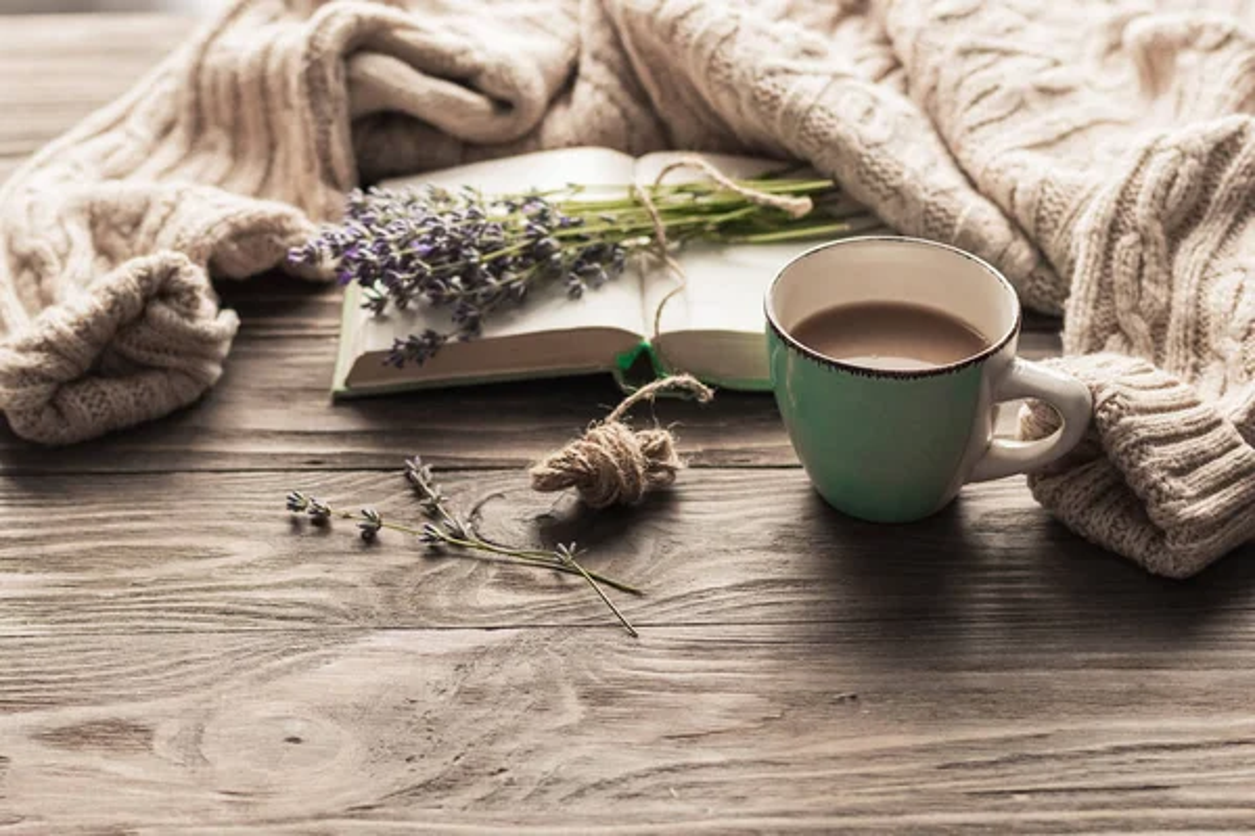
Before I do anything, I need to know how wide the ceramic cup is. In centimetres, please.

10.0 centimeters

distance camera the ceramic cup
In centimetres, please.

77.4 centimeters

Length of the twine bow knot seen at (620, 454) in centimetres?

7.2 centimeters

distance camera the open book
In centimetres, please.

88.7 centimeters

